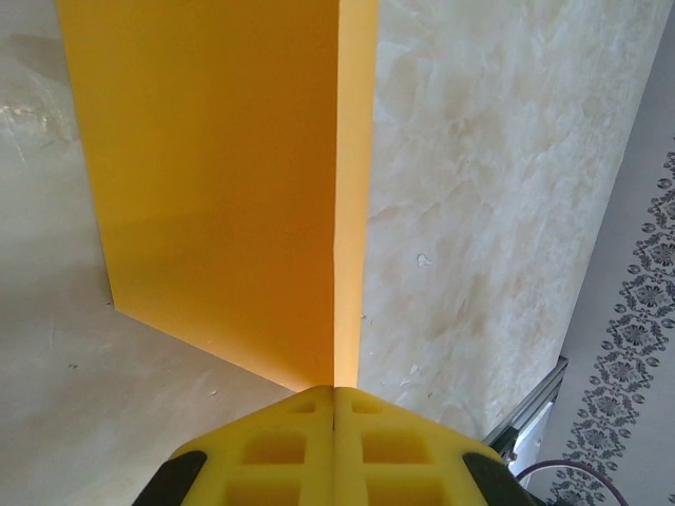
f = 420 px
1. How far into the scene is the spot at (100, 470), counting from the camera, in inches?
4.6 in
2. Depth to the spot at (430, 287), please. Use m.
0.233 m
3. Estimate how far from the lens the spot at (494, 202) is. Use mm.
262 mm
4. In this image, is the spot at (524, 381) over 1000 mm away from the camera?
no
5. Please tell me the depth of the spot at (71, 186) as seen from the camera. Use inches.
3.6 in
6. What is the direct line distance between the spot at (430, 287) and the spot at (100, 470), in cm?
17.4 cm
